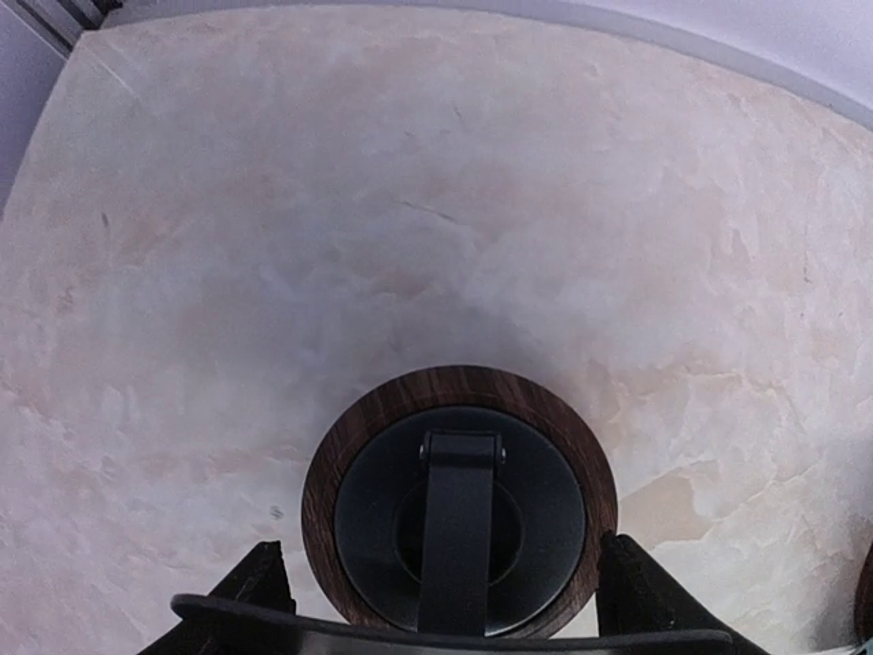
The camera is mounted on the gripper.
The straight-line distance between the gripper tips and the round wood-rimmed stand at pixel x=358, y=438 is 0.045 m.
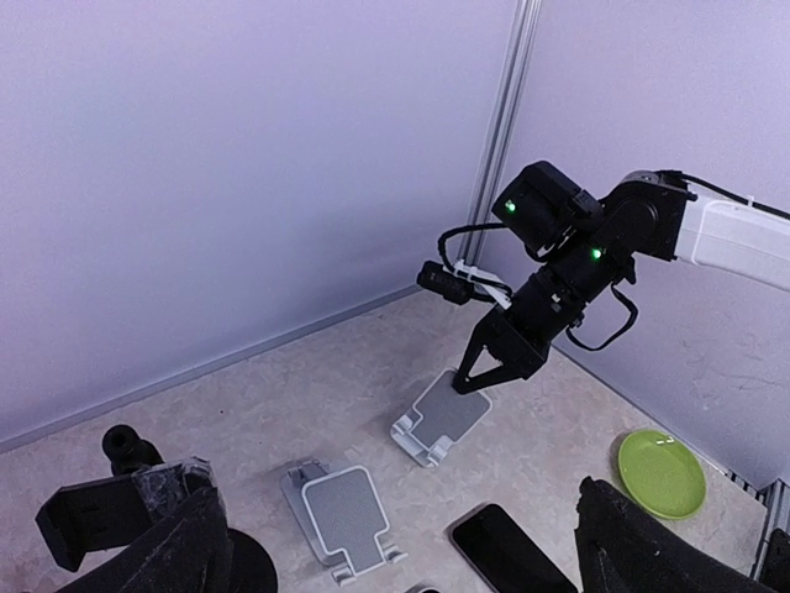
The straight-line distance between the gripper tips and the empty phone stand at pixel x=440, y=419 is 0.363 m.
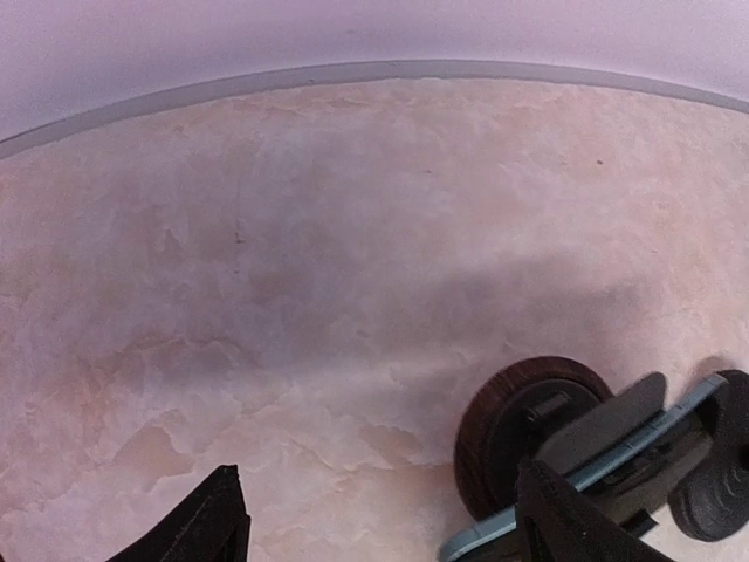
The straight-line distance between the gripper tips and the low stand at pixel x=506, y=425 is 0.092 m.
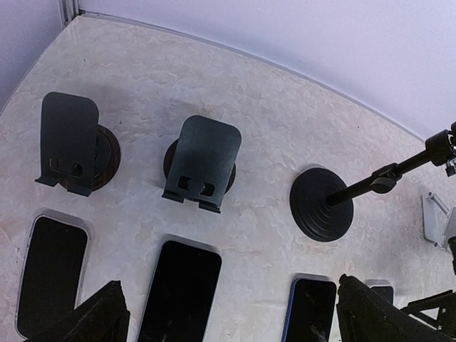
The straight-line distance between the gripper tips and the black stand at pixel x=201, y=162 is 0.199 m.
